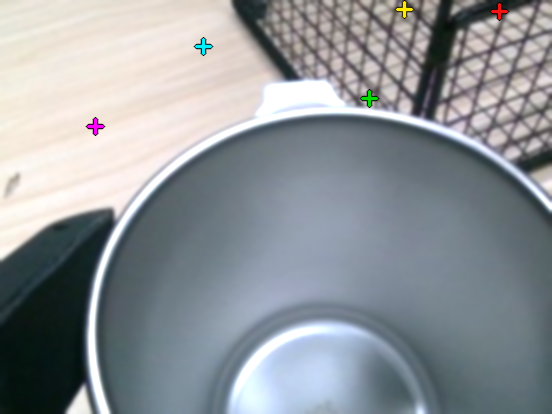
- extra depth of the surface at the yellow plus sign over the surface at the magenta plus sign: 2.0 inches.
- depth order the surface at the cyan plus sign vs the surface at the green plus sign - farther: The surface at the cyan plus sign.
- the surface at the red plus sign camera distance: 5.1 inches.
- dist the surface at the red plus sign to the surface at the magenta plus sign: 8.1 inches.
